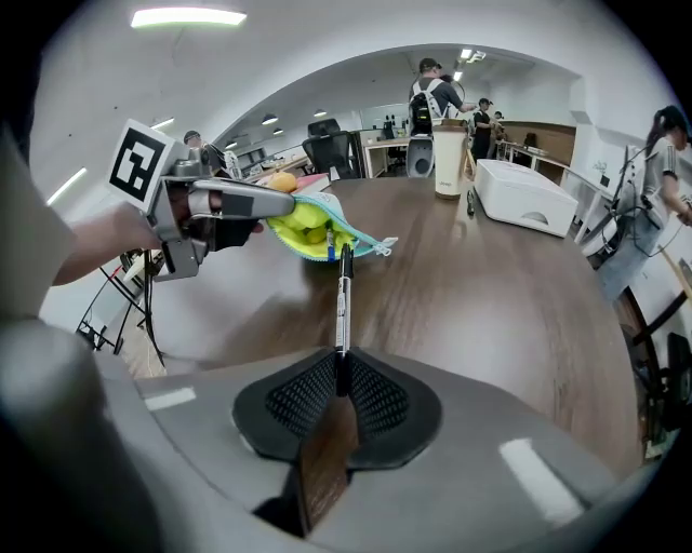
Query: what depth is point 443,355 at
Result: 13.0 cm from the camera.
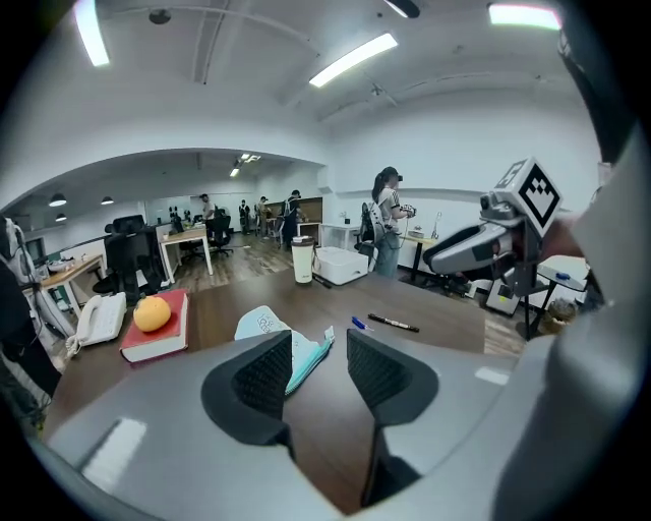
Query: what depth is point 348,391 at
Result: 21.3 cm from the camera.
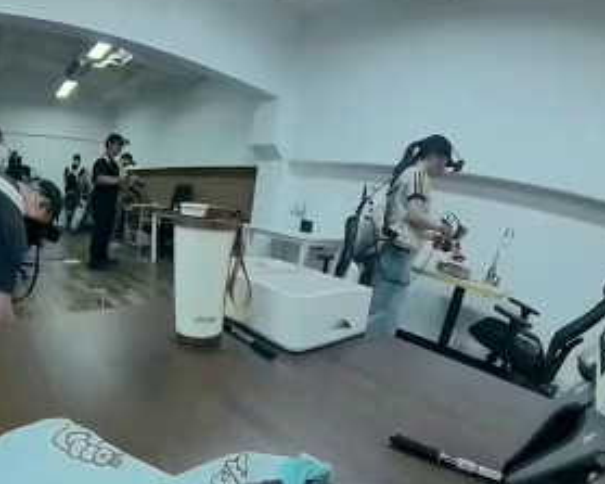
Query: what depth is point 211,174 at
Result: 428.2 cm from the camera.
